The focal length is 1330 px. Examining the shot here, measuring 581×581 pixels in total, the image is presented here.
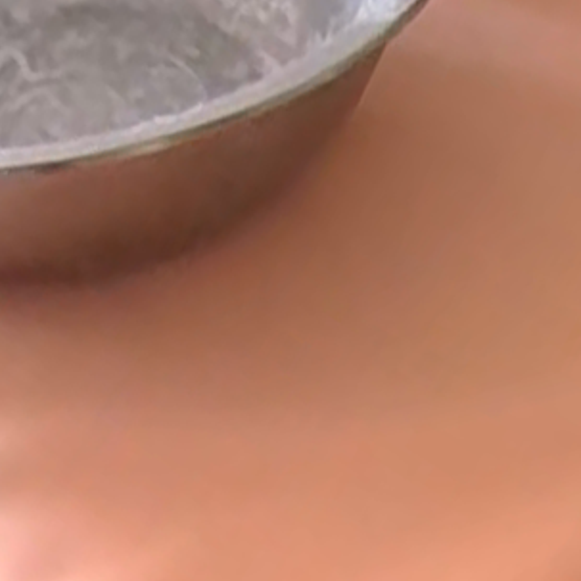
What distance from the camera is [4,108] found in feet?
2.049

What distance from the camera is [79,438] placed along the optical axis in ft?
1.516

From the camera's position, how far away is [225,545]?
1.381 feet

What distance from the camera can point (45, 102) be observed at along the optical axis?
63.0cm

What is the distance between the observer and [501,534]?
42.1 cm

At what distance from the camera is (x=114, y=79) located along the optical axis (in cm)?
64.6

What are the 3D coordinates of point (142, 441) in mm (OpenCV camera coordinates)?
(-51, 52, 456)

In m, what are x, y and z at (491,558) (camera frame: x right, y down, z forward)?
(0.062, 0.083, 0.415)

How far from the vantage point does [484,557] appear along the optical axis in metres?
0.416

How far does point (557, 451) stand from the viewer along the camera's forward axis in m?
0.448

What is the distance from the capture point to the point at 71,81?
0.642 meters

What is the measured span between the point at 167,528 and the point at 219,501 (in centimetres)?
2.0

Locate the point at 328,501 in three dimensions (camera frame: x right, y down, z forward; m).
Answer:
(0.012, 0.068, 0.434)

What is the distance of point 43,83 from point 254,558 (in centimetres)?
30.9
